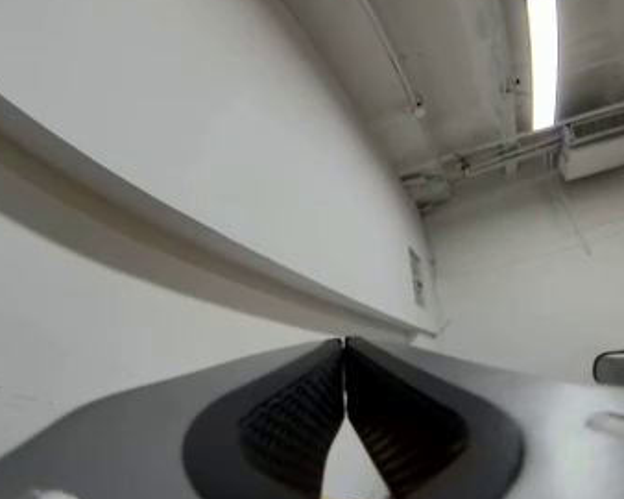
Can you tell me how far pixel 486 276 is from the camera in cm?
282.6

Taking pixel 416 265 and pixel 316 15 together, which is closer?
pixel 316 15

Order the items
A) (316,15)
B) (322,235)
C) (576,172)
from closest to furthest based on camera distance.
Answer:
(322,235)
(316,15)
(576,172)

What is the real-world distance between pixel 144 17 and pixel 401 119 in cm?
193.5

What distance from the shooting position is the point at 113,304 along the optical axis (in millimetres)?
628

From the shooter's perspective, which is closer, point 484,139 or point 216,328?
point 216,328

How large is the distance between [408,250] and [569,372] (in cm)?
209.2

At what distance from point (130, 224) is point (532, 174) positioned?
397.3 cm

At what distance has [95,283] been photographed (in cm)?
59.7

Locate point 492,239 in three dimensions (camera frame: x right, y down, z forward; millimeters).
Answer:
(2123, -68, 2915)

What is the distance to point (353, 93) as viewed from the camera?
1960 mm

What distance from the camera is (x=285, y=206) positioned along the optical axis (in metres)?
1.04

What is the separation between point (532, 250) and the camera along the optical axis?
102.10 inches

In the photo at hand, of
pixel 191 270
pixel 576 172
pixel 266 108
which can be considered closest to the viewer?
pixel 191 270

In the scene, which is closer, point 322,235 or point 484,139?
point 322,235

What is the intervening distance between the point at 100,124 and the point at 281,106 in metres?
0.83

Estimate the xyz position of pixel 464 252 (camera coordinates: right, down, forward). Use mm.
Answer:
(1820, 73, 3068)

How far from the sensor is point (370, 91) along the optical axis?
193.0 centimetres

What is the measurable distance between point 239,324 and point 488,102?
2.74 meters

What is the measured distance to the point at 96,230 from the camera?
618 millimetres

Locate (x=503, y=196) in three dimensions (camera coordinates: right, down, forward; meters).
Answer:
(2.382, -0.599, 2.965)

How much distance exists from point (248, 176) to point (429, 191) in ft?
9.23

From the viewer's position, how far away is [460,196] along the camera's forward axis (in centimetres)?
329.8
